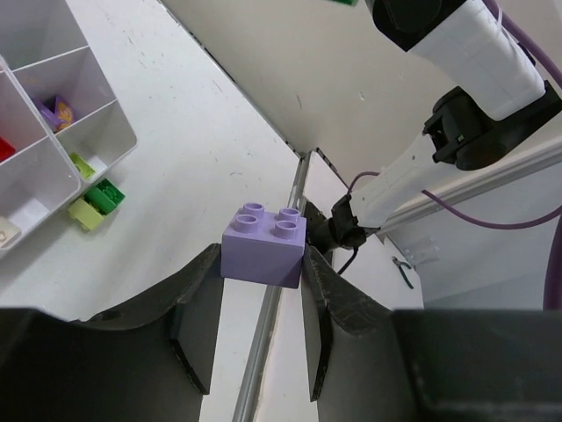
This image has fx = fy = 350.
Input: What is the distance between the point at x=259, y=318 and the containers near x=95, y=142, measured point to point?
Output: 13.0 inches.
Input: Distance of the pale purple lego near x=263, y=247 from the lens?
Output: 5.2 inches.
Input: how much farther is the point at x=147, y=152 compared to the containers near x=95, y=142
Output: 3.5 inches.
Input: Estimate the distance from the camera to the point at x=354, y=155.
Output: 36.3 inches.
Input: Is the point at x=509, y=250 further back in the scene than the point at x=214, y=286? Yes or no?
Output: Yes.
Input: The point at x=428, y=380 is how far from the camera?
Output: 1.3 inches.
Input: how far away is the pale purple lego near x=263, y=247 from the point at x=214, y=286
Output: 0.9 inches.
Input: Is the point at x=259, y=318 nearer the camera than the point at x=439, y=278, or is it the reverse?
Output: The point at x=259, y=318.
